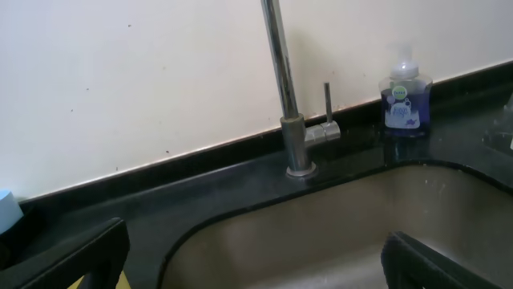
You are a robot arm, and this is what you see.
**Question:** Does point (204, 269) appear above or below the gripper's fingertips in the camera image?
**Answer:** Below.

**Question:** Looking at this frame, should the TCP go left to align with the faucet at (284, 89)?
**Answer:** No.

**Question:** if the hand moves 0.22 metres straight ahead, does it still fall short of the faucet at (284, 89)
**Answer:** Yes.

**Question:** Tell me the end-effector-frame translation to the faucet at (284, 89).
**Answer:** Right 0.038 metres, down 0.035 metres, forward 0.322 metres.

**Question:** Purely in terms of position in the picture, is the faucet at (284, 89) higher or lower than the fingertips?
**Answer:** Higher.

